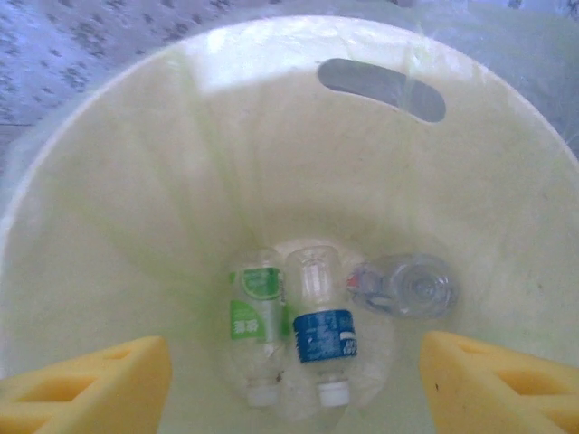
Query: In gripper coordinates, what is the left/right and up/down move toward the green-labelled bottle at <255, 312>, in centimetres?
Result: 3.8 centimetres left, 18.0 centimetres down
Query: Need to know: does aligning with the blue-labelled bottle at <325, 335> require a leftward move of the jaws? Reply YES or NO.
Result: NO
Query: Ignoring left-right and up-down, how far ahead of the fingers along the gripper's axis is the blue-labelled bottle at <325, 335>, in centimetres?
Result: Roughly 20.2 centimetres
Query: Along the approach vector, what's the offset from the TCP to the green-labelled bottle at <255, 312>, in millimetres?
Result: Roughly 227 millimetres
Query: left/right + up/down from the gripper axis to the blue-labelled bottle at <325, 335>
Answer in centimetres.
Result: 3.5 centimetres right, 18.8 centimetres down
